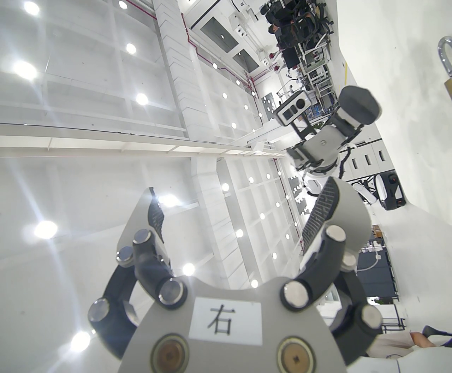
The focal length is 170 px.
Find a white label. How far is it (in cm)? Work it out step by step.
Pixel: (217, 320)
Edge pixels: (192, 318), (261, 324)
Apparent size = sqrt((261 - 192)^2 + (324 - 318)^2) = 69 px
Real size ≈ 2.2 cm
Depth = focal length * real size / apparent size = 170 * 2.2 / 69 = 5.4 cm
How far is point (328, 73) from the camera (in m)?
4.736
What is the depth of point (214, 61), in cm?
550.5
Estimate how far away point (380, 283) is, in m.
4.087
